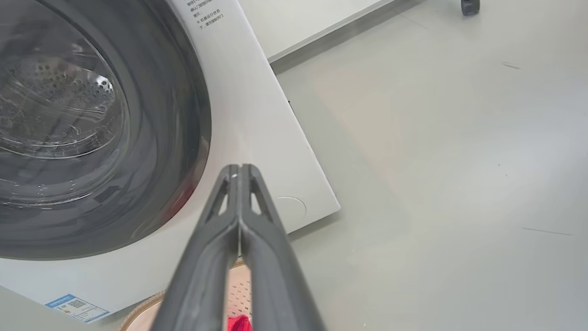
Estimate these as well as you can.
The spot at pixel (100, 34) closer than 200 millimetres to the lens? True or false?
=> False
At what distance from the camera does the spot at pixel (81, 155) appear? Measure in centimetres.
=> 42.3 centimetres
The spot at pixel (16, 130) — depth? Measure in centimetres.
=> 39.8 centimetres
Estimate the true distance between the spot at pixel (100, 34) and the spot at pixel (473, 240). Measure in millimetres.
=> 583 millimetres
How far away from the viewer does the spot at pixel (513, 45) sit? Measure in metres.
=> 0.774 metres
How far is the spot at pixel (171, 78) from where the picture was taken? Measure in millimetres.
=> 355 millimetres
